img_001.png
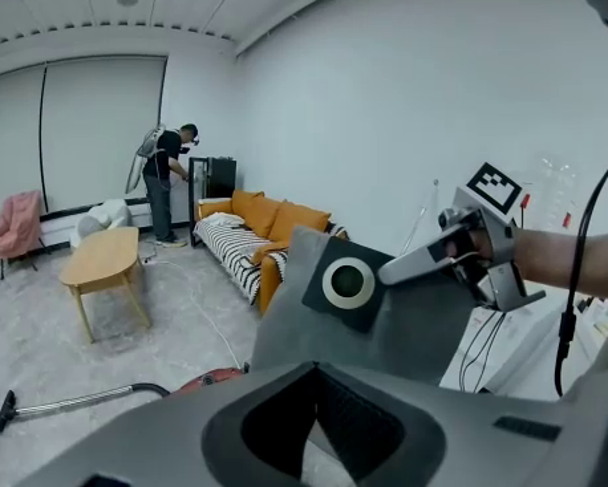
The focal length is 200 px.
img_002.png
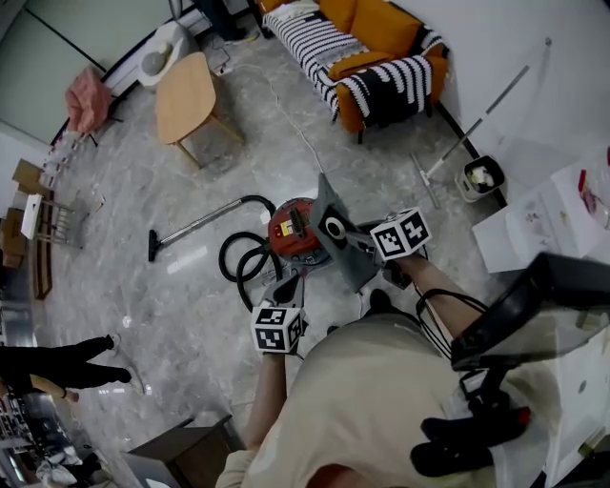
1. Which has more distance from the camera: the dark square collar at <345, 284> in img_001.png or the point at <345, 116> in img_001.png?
the point at <345, 116> in img_001.png
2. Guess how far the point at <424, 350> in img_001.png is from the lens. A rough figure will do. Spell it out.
seventeen centimetres
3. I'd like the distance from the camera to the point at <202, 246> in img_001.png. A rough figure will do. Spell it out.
two hundred thirty-four centimetres
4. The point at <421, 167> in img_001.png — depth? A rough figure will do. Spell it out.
one hundred three centimetres
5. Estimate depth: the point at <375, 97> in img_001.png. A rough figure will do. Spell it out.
one hundred seventeen centimetres
